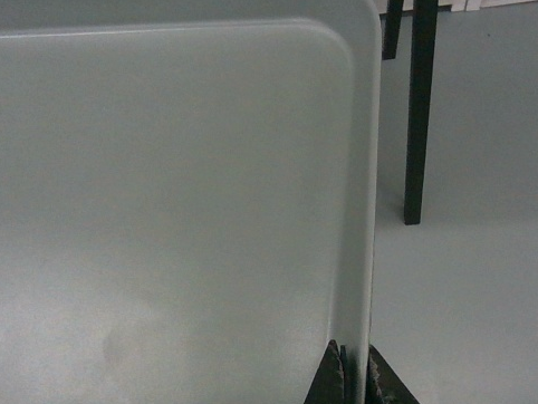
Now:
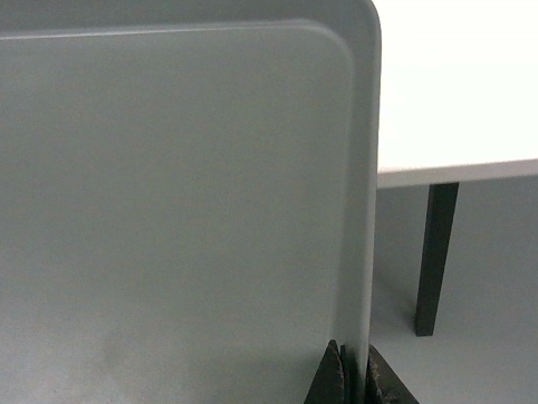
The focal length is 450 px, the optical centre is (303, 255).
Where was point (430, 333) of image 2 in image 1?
[417, 220]
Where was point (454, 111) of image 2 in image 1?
out of view
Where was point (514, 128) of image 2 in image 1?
out of view
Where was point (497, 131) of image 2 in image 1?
out of view
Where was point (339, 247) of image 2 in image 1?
moved
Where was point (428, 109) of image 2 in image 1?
out of view
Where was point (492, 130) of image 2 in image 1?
out of view
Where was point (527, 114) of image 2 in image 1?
out of view
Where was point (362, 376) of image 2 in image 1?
on the gripper
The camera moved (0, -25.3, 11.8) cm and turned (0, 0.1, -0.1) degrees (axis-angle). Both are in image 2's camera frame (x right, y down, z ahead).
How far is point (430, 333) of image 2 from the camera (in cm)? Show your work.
In image 1: (417, 220)
Lens distortion: small
With the camera's turn undone = (417, 220) rotated by (0, -0.1, 0.1) degrees = (416, 220)
Disparity in y = 220 − 333 = -113 px
Pixels from centre = 220 − 255 = -35 px
Depth = (focal length × move down − pixels from centre × move ahead) ÷ disparity = (450 × (-25.3) − (-35) × 11.8) ÷ (-113) = (-11385 − (-413)) ÷ (-113) = -10972 ÷ (-113) = 97.1 cm
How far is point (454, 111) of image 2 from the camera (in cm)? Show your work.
In image 1: out of view, so can't triangulate
Depth ≈ 29.5 cm
